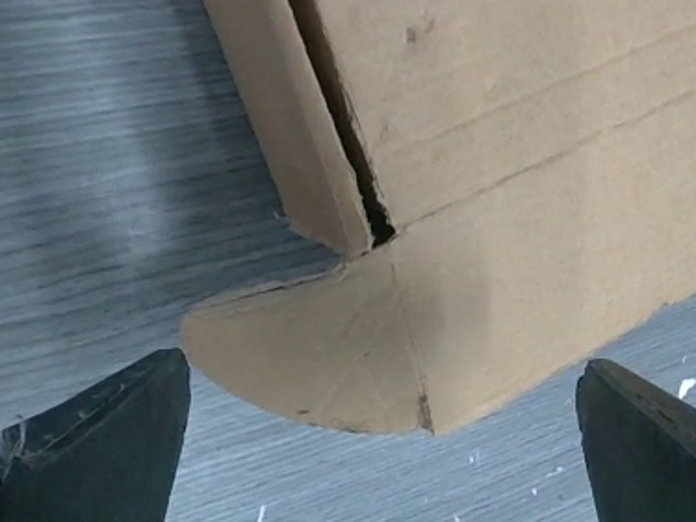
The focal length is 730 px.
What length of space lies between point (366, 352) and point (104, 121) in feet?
0.298

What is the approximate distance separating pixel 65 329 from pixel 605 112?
0.488 ft

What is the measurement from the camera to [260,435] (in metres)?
0.220

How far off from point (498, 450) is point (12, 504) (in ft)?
0.663

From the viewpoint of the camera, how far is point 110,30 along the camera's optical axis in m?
0.189

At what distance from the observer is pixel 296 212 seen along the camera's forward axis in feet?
0.621

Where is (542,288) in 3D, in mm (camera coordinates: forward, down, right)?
(179, 7, 49)

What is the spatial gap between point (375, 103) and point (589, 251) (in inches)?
2.79

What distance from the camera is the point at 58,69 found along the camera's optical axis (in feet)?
0.608

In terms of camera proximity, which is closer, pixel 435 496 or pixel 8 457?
pixel 8 457

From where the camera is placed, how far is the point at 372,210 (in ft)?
0.523

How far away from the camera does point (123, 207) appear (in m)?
0.196

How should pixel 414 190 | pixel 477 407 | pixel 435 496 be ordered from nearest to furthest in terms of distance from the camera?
pixel 414 190
pixel 477 407
pixel 435 496

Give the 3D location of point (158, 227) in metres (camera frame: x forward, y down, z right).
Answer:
(0.200, -0.009, -0.051)

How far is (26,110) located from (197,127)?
0.042 metres

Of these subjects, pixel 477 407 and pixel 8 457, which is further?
pixel 477 407

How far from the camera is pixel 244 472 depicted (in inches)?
8.64

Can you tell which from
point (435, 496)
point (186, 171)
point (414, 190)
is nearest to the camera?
point (414, 190)

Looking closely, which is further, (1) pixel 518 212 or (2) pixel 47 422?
(1) pixel 518 212

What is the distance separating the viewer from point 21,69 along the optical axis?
18.2 centimetres

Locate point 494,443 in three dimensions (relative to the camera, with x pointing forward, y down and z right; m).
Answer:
(0.257, 0.065, 0.053)

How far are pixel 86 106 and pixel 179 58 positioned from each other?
0.027m

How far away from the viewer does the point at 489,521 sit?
0.261m
